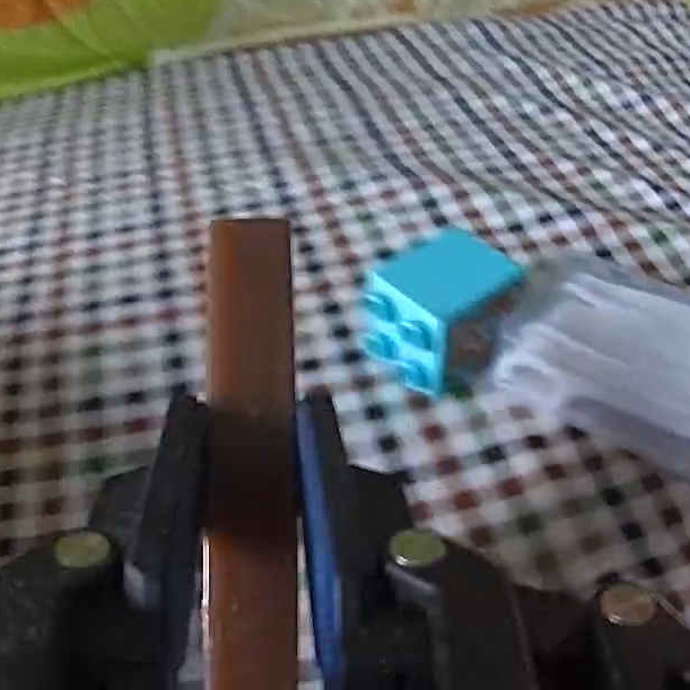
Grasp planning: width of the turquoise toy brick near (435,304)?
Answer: 1.7 inches.
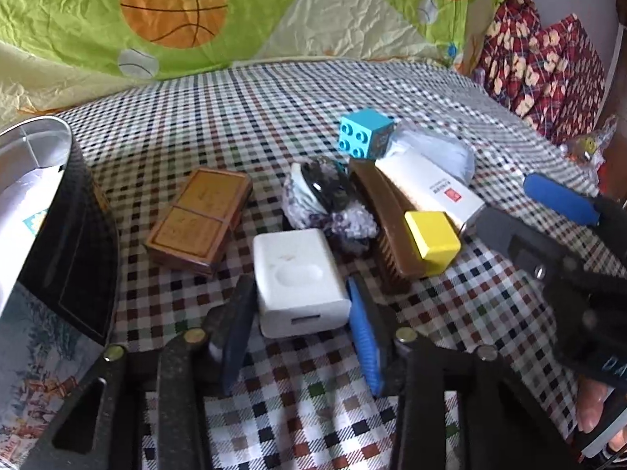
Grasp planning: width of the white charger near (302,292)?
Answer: 1.4 inches.
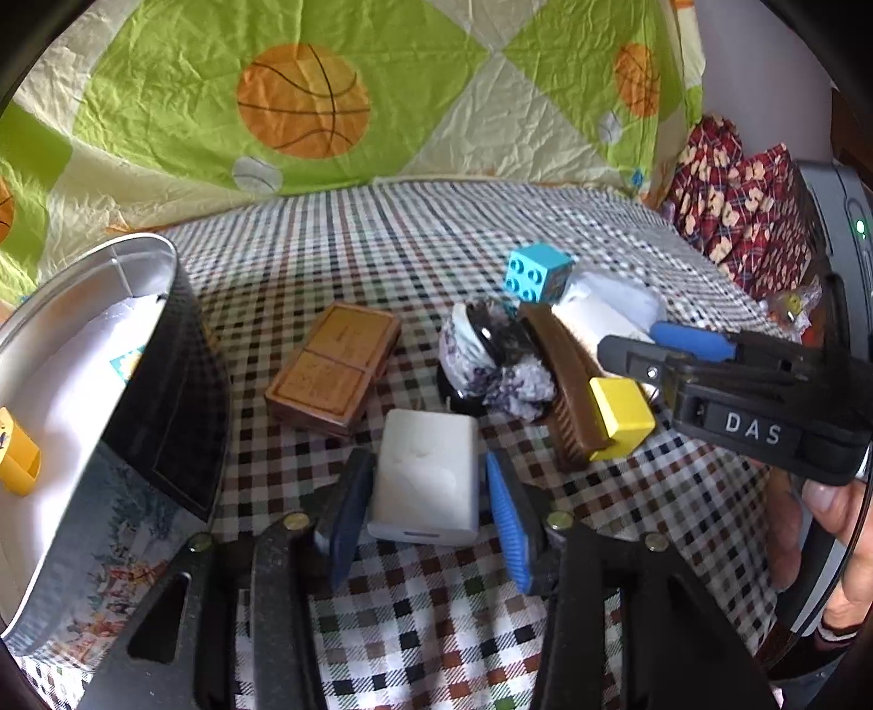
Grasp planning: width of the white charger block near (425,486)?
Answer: 1.4 inches.
